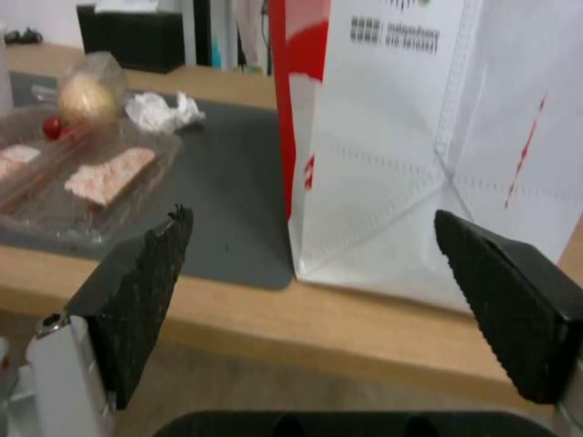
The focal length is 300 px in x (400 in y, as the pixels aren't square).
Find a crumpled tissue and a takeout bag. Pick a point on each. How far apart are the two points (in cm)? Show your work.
Crumpled tissue: at (161, 112), depth ≈ 44.9 cm
Takeout bag: at (437, 139), depth ≈ 20.4 cm
Gap across the image ≈ 31.1 cm
Depth gap = 44.9 - 20.4 = 24.5 cm
Straight-line distance = sqrt(gap across the image^2 + depth gap^2) = sqrt(31.1^2 + 24.5^2) = 39.6 cm
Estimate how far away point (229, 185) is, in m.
0.376
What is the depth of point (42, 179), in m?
0.327
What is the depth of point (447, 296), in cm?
24.0
